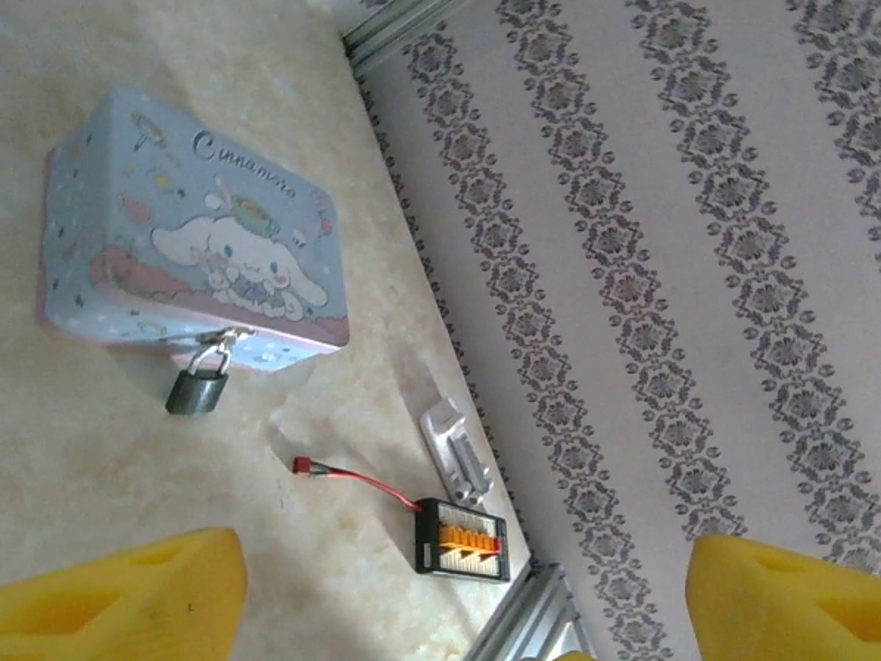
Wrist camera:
Q: Does dragging the pale blue tin box at pixel (181,237) leftward take it away from the middle of the image?
A: yes
Q: If the gripper's shell got scuffed by the dark padlock, which side, right or left in the camera's view, would the scuff most likely be on?
A: left
